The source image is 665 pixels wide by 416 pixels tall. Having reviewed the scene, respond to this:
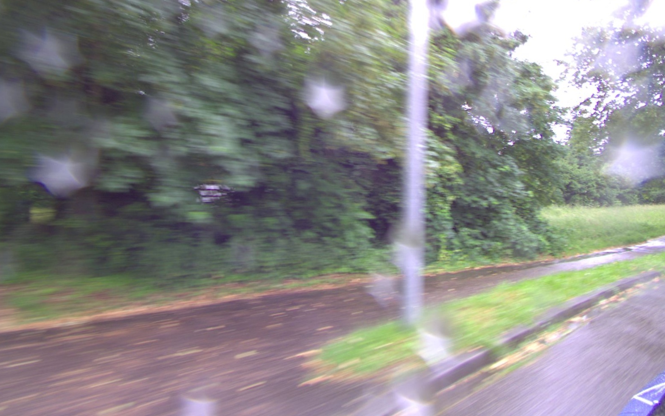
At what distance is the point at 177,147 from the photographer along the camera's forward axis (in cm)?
591

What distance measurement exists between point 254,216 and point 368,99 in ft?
12.8

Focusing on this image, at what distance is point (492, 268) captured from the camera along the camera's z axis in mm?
13182

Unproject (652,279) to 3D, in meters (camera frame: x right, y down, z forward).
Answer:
(5.58, 1.18, 7.77)

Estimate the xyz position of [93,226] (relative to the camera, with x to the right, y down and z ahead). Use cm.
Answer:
(-497, 38, 853)

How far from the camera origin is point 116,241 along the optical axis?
8602mm

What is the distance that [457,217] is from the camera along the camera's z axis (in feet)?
47.5

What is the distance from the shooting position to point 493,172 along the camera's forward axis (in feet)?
50.5

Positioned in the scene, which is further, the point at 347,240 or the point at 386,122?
the point at 347,240

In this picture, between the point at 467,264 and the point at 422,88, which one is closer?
the point at 422,88

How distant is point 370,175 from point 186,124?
8.83m

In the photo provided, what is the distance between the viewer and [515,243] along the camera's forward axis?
52.3 feet

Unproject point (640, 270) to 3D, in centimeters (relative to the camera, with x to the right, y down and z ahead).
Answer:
(553, 107, 797)

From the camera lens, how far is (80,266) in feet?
24.8

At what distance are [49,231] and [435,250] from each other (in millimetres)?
10255

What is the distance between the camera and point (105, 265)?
797 centimetres

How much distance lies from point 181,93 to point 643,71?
23.0 metres

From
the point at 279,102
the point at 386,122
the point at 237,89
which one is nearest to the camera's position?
the point at 237,89

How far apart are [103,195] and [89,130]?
16.1ft

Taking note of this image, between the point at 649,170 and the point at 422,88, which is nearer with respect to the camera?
the point at 422,88

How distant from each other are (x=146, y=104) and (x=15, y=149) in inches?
76.3

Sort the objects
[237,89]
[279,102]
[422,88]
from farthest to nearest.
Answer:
[279,102]
[237,89]
[422,88]

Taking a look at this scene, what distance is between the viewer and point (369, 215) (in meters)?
14.4
